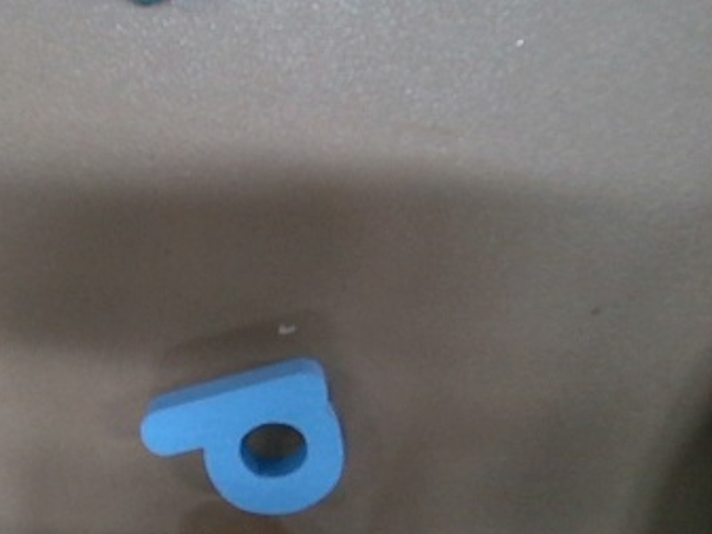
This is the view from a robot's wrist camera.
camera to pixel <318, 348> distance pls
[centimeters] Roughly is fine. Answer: Pixel <318, 348> sits about 15 cm away.
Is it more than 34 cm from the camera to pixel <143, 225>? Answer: No
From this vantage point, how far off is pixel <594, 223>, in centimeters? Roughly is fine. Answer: 14 cm, roughly.
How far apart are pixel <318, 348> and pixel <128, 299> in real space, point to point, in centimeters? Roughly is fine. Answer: 3 cm or so.
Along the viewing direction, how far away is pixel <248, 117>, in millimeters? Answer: Close to 137 mm.
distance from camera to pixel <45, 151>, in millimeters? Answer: Close to 136 mm.
